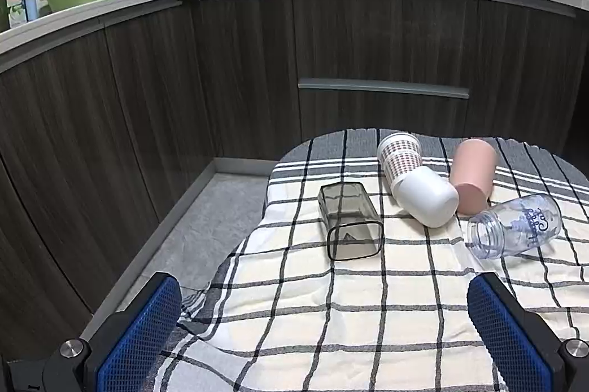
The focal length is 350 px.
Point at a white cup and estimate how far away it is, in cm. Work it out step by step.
Pixel: (427, 194)
Endpoints: (403, 175), (451, 216)
Apparent span = √((451 − 403)² + (216 − 175)²) = 63 px
Physical span ≈ 8.6 cm
Distance from the camera = focal length × physical span ÷ apparent span = 350 × 8.6 ÷ 63 = 47.8 cm
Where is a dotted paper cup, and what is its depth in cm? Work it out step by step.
Pixel: (398, 152)
Endpoints: (382, 168), (421, 150)
Apparent span = √((421 − 382)² + (168 − 150)²) = 43 px
Physical span ≈ 6.7 cm
Distance from the camera = focal length × physical span ÷ apparent span = 350 × 6.7 ÷ 43 = 54.5 cm
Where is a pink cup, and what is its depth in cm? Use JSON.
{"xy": [474, 167], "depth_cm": 47.3}
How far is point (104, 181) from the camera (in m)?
0.80
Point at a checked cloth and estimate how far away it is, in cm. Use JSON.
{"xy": [354, 375], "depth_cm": 28.3}
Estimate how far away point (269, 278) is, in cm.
39.2
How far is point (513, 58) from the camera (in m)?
0.98
